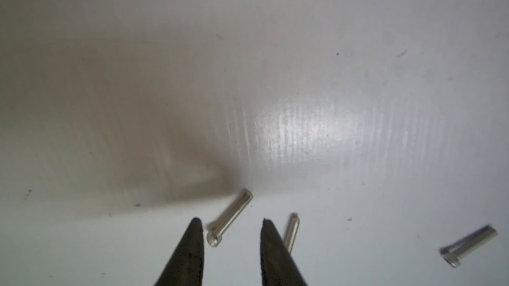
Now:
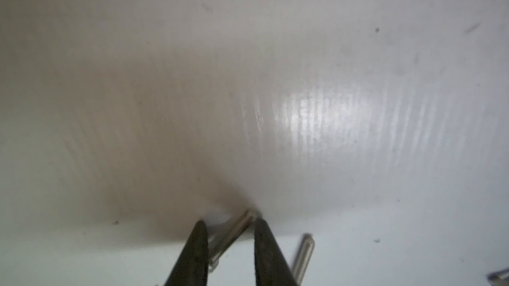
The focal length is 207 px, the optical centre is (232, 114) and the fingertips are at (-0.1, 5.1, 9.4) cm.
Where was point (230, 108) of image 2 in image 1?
[233, 109]
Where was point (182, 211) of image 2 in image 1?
[192, 192]
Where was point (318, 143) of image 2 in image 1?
[300, 137]
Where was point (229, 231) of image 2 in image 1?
[229, 209]
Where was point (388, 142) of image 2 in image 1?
[351, 136]
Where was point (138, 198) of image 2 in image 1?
[157, 181]
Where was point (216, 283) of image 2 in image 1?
[219, 259]
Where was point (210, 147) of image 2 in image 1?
[217, 138]
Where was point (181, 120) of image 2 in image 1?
[196, 117]
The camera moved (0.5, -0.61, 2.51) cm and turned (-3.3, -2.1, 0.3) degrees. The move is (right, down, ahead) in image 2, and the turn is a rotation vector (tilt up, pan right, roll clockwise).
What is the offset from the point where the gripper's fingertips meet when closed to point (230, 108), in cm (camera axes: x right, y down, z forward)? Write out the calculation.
Match in image 1: (233, 109)
Lens distortion: small
Corrected for the turn = (233, 109) rotated by (3.3, 2.1, -0.3) degrees = (241, 97)
Disparity in x = 241 - 230 = 11 px
Pixels from centre = 241 - 232 = 9 px
Depth = (focal length * move right - pixels from centre * move ahead) / disparity = (207 * 0.5 - 9 * 2.51) / 11 = (103.5 - 22.59) / 11 = 80.91 / 11 = 7.4 cm
Right of the camera = (x - centre x) * depth / focal length = (230 - 232) * 7.4 / 207 = -0.1 cm
Down from the camera = (y - centre y) * depth / focal length = (108 - 114) * 7.4 / 207 = -0.2 cm
From the fingertips = (right, down, depth) - fingertips = (-0.1, -0.2, 7.4) - (-0.1, 5.1, 9.4) = (0.0, -5.3, -2.0) cm
Between the fingers? no
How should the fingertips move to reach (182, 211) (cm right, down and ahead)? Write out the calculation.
Match in image 1: (192, 192)
Lens distortion: small
Corrected for the turn = (192, 192) rotated by (3.3, 2.1, -0.3) degrees = (201, 178)
Disparity in y = 178 - 211 = -33 px
Pixels from centre = 178 - 114 = 64 px
Depth = (focal length * move down - pixels from centre * move ahead) / disparity = (207 * (-0.61) - 64 * 2.51) / (-33) = (-126.27 - 160.64) / (-33) = -286.91 / (-33) = 8.7 cm
Right of the camera ~ -2.1 cm
Down from the camera ~ 3.8 cm
From the fingertips = (right, down, depth) - fingertips = (-2.1, 3.8, 8.7) - (-0.1, 5.1, 9.4) = (-2.0, -1.3, -0.7) cm
Between the fingers? maybe
